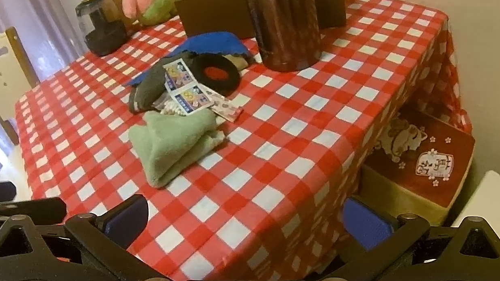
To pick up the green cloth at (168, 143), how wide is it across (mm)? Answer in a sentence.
I'd say 116 mm.

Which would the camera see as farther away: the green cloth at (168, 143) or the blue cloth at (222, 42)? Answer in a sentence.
The more distant is the blue cloth.

